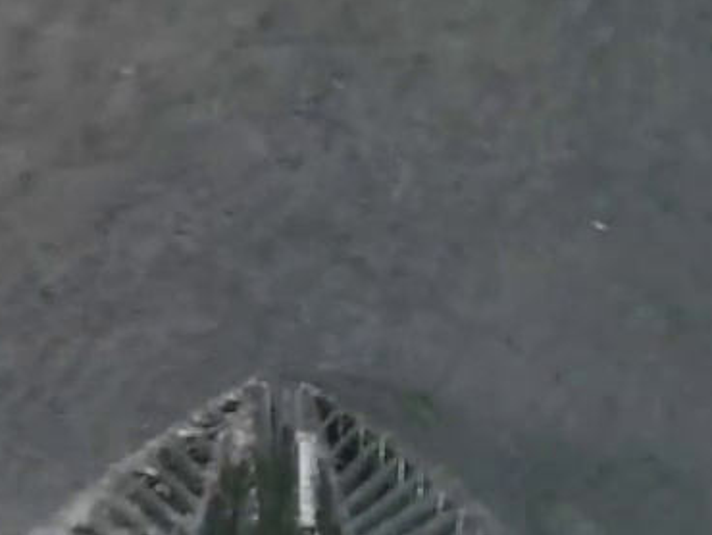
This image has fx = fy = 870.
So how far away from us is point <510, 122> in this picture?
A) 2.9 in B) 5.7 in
B
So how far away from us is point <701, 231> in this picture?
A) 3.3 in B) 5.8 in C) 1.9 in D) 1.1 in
B
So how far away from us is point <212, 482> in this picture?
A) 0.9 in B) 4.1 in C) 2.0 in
B
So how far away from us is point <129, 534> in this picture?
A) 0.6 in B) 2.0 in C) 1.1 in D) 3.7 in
D
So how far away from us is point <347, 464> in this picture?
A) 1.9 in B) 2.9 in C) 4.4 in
C
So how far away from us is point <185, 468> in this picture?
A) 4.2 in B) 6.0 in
A
